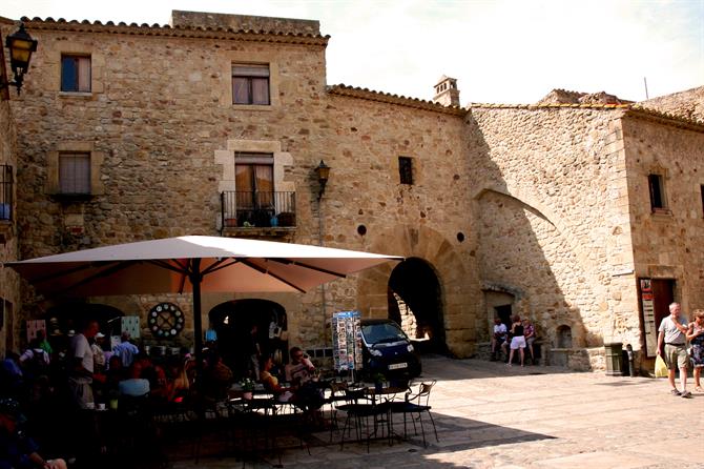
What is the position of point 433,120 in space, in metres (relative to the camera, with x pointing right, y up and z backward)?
(2.26, 3.16, -18.19)

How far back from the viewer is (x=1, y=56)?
1009 centimetres

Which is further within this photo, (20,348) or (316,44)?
(316,44)

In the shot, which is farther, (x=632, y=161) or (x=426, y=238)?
(x=426, y=238)

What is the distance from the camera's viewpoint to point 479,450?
22.4ft

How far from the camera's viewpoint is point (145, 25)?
49.6 feet

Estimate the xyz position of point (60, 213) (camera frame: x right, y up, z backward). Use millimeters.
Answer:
(-6313, 444, -14195)

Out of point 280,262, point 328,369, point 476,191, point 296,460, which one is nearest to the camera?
point 296,460

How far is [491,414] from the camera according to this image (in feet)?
30.6

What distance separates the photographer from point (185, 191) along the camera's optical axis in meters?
15.1

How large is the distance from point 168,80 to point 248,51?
207 cm

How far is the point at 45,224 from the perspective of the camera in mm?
14023

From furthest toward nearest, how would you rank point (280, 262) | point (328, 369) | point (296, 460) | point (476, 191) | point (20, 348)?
point (476, 191) → point (328, 369) → point (20, 348) → point (280, 262) → point (296, 460)

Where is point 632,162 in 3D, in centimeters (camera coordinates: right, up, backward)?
(630, 162, -1474)

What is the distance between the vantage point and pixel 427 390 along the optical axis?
24.5 feet

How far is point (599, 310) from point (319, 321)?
647 cm

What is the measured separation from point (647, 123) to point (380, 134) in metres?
6.46

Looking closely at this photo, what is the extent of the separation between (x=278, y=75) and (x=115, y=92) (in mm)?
3883

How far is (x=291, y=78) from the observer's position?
1634 centimetres

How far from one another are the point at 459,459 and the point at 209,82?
11.8 m

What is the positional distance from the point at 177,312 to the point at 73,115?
4.98m

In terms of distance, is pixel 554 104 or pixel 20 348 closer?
pixel 20 348

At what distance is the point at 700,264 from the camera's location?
635 inches
